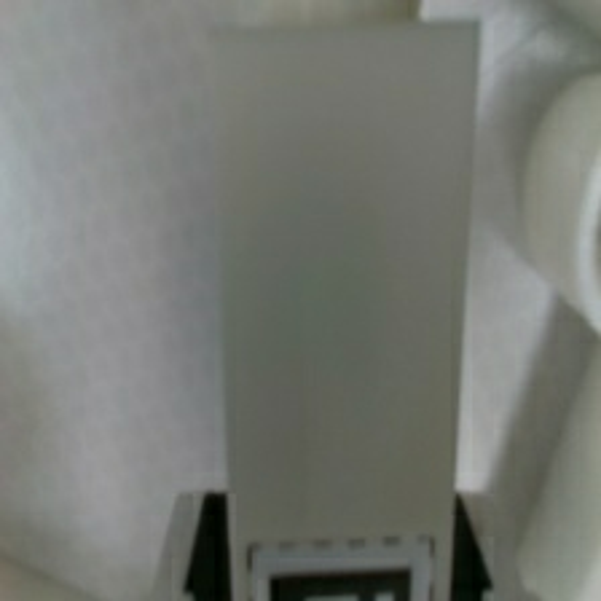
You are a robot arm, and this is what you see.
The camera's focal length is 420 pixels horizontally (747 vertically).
The depth of the spot at <89, 438> is 11.6 cm.
The depth of the spot at <79, 575> is 12.4 cm.
Between the spot at <505, 385> and the spot at <207, 296>, the distance is 8.3 cm.
The spot at <207, 296> lies at roughly 11.1 cm from the camera.
Measured in 3D, the distance from the spot at <6, 189> to the spot at <119, 385> is 3.8 cm.
The distance between the lens and the spot at <119, 385> is 11.4 cm.
